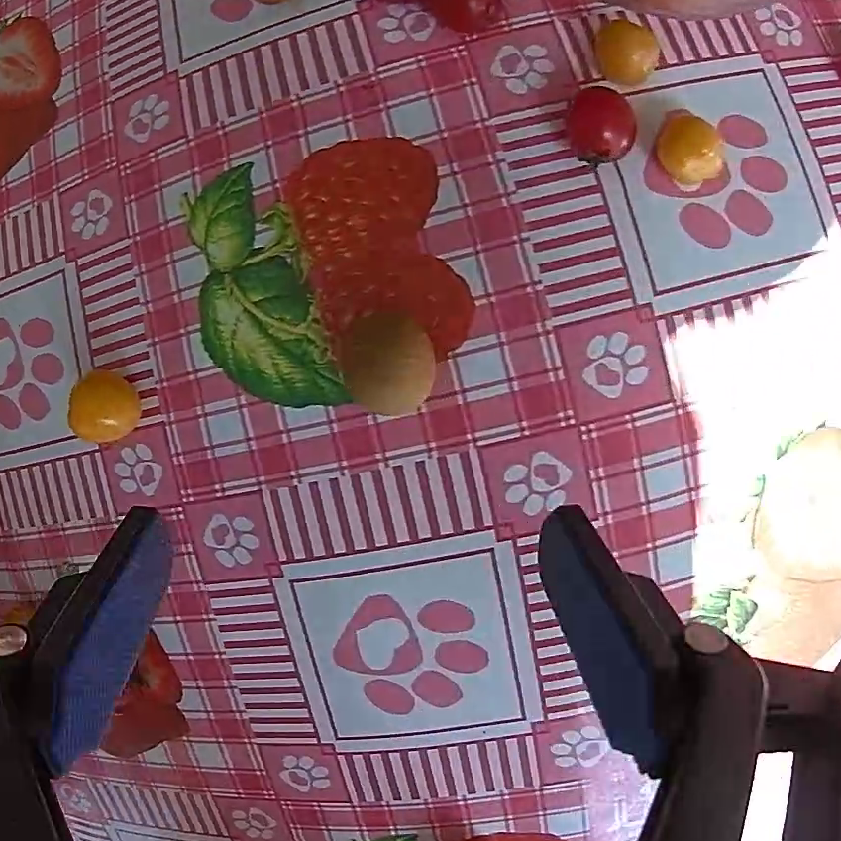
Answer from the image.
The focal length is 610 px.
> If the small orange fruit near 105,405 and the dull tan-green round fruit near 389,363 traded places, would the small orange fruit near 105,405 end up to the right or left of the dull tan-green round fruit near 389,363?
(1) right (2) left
1
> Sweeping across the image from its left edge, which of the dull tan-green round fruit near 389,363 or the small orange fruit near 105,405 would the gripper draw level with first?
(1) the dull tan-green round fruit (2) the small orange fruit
2
